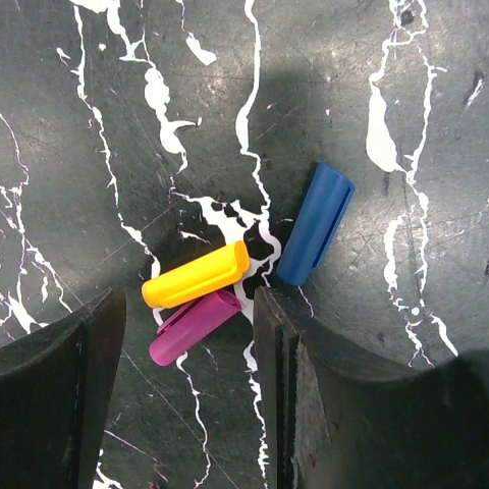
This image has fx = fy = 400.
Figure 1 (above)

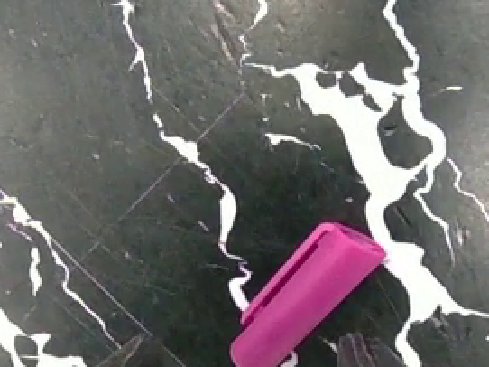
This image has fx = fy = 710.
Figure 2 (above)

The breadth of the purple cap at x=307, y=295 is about 15 millimeters.
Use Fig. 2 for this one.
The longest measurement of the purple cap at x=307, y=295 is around 42 millimeters.
